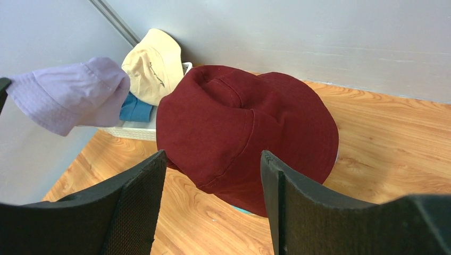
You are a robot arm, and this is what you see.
### Sorting by position in the frame with the highest in the image listed first, which of the red hat @ <234, 113> or the beige hat @ <152, 61> comes first?
the beige hat

### If you set aside whichever of the lavender hat @ <69, 95> and the red hat @ <234, 113> is farther from the camera, is the red hat @ <234, 113> what remains?
yes

### Which side of the photo, top or bottom, should a crop start from so that the red hat @ <234, 113> disappears before the beige hat @ <152, 61>?
bottom

### Which side of the beige hat @ <152, 61> is the inner side, facing the red hat @ <234, 113>, in the image, right or left?
right

### Mirror the photo across its vertical centre line. From the lavender hat @ <69, 95>, which way is the red hat @ <234, 113> now, right or left?
left

### Which half of the photo could be discarded by mistake without losing the beige hat @ <152, 61>, left or right?
right

